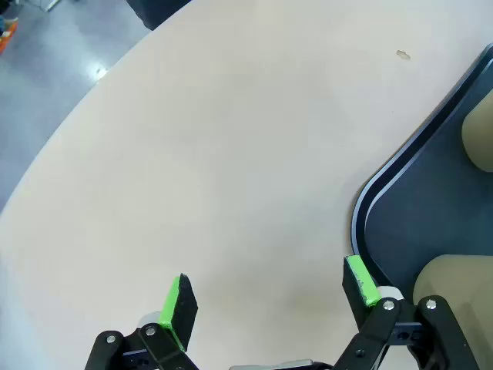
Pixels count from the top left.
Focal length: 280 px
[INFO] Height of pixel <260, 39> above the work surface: 0.0 inches
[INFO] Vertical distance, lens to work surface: 9.8 inches
